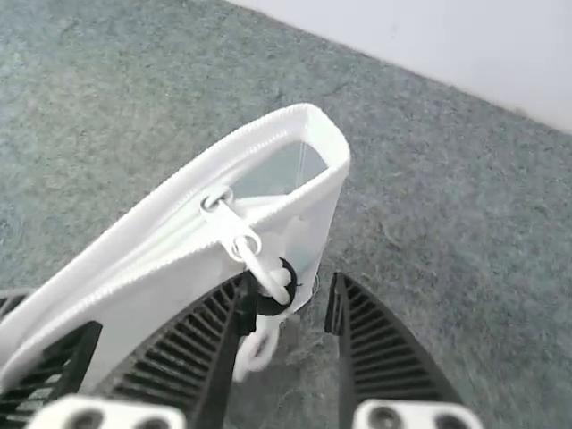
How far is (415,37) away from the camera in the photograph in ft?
1.30

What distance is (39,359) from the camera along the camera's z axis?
0.436 feet

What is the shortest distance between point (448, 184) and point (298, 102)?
170mm

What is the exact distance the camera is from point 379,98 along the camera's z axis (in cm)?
42.3

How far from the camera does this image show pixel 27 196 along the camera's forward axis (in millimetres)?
373

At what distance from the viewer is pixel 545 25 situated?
332mm

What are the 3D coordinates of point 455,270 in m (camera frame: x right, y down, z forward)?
(0.131, 0.045, 0.328)

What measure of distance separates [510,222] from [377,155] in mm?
130

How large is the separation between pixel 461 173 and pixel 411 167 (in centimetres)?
4.6

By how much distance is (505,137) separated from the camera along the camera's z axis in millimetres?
395

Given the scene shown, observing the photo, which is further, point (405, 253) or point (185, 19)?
point (185, 19)

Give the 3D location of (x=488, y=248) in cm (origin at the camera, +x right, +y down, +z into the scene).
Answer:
(16.2, 2.8, 33.8)

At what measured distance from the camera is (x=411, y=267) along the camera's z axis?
330mm

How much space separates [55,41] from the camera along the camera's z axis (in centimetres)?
47.1

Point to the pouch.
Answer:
(179, 277)

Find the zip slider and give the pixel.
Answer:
(214, 198)

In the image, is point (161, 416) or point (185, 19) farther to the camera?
point (185, 19)

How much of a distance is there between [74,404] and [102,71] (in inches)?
17.87

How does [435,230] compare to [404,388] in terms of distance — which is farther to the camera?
[435,230]
